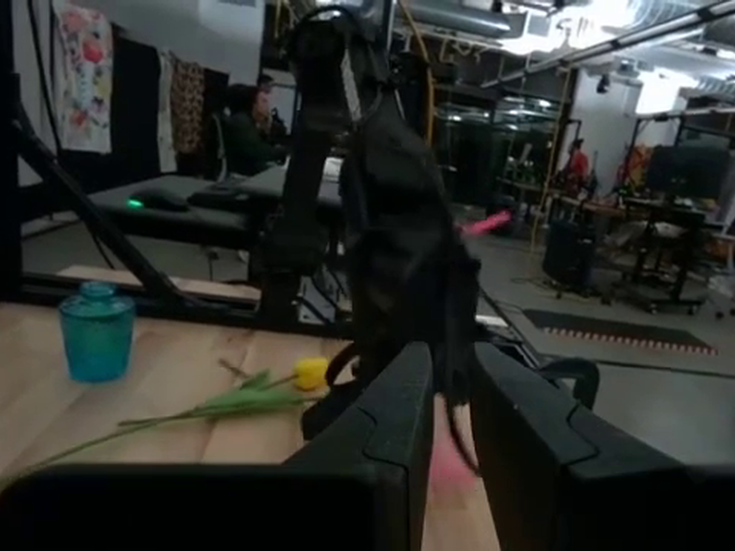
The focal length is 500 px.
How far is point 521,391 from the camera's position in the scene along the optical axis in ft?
0.256

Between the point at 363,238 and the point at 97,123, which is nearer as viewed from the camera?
the point at 363,238

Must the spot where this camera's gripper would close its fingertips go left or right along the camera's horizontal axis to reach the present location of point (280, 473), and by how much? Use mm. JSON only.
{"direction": "left", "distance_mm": 25}

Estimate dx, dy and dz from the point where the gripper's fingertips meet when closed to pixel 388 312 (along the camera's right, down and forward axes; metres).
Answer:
(-0.005, 0.005, 0.215)

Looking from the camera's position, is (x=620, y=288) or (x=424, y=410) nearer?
(x=424, y=410)

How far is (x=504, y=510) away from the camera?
0.260 ft

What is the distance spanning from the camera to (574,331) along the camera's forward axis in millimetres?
3415

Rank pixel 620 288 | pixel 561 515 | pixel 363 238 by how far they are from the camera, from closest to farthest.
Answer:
1. pixel 561 515
2. pixel 363 238
3. pixel 620 288

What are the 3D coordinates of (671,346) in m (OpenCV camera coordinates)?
(2.157, 0.505, 3.361)

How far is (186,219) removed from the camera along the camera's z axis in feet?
3.479

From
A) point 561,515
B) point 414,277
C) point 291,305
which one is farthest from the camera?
point 291,305

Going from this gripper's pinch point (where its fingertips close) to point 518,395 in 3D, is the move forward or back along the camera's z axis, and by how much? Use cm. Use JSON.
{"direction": "back", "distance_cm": 3.2}

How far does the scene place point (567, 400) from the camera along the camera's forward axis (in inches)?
2.91

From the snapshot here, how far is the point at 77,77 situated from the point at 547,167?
4.323 metres

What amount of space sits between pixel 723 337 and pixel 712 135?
2.374 metres

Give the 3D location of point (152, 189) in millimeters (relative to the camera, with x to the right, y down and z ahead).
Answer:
(-478, -193, 1147)

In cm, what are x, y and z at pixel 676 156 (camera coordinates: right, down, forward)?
(273.7, -105.5, 420.0)

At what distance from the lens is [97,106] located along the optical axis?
3948 millimetres

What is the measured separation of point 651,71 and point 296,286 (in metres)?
5.697

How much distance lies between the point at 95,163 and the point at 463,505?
450.1cm

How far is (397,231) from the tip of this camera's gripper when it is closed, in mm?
230

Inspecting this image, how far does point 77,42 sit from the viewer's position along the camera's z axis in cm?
366.9

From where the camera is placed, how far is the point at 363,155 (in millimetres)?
362

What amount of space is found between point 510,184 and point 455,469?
5414 mm

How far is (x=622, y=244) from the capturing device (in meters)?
4.612

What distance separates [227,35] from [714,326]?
5.494 metres

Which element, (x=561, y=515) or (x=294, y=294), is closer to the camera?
(x=561, y=515)
